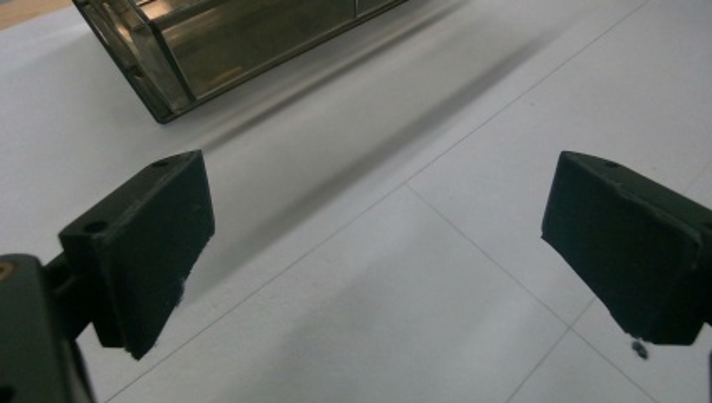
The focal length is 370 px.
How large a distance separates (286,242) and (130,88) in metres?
0.15

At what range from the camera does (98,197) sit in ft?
0.59

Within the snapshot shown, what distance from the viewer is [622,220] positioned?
0.07 m

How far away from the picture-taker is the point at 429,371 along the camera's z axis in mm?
133

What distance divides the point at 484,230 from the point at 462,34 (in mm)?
149

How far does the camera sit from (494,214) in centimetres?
16.8

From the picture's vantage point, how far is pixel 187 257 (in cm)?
8.1

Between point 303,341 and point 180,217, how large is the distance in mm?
81

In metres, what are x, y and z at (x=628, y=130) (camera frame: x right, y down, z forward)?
(0.146, -0.038, 0.193)

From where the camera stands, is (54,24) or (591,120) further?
(54,24)

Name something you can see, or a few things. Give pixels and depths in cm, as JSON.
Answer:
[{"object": "box", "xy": [225, 37], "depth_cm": 19.5}]

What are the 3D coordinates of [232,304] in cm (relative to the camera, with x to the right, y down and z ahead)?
(-5.0, 4.2, 14.9)

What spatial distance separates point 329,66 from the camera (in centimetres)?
22.9

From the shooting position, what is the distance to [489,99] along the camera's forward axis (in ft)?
0.69

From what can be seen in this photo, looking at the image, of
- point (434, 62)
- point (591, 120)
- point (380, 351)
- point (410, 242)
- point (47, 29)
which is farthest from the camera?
point (47, 29)

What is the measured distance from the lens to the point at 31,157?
0.639 feet

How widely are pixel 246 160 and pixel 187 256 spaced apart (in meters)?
0.12

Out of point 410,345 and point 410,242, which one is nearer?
point 410,345
